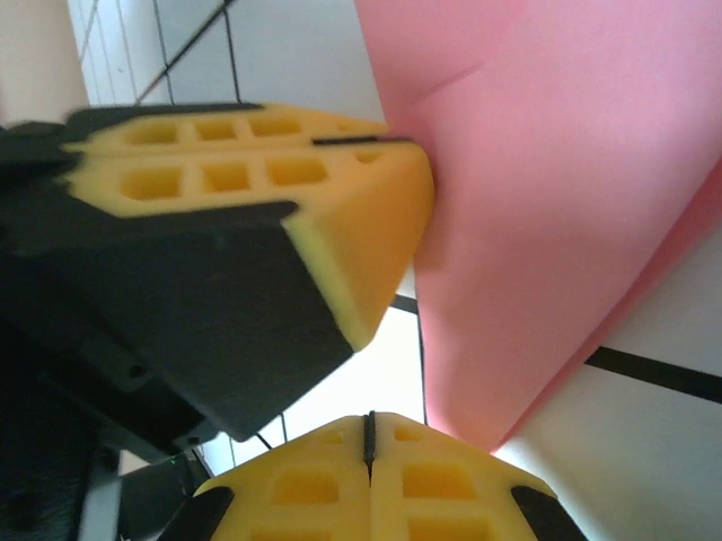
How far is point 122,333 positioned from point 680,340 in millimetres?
81

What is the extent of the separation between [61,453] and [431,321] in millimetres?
77

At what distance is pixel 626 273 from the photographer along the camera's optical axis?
0.067 m

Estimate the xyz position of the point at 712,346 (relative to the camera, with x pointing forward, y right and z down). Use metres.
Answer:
(0.060, 0.048, 0.010)

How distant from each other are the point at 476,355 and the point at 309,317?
0.041m

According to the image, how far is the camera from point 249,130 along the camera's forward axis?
0.092 m

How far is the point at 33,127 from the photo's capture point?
0.285 ft

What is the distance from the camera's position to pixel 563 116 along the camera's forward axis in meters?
0.071

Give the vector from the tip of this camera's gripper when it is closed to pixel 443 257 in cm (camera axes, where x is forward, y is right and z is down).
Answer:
(0.6, 1.6, -3.8)

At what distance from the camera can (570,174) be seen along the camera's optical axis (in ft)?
0.235

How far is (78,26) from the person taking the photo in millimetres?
497

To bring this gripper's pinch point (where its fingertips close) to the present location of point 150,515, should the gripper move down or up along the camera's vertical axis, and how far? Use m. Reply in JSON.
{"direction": "down", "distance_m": 0.175}

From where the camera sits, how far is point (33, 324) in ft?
0.213

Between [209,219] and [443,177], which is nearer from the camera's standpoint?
[209,219]

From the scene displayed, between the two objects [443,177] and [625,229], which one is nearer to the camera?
[625,229]

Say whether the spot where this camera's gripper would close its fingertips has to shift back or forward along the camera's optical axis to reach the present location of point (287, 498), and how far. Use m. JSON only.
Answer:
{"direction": "back", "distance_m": 0.022}

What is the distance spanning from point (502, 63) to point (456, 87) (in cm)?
1.1

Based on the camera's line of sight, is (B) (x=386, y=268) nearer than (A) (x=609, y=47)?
No

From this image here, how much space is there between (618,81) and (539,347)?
4.6cm

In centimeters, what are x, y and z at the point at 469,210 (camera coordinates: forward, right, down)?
(9.0, 2.2, -1.3)

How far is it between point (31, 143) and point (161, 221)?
41 millimetres

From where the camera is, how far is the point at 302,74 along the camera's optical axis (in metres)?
0.132

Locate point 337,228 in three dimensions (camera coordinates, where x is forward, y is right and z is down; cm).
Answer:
(6.9, -0.4, -0.7)

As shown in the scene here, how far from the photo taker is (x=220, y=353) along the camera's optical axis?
0.074 m

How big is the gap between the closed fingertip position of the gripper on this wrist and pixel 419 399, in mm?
28
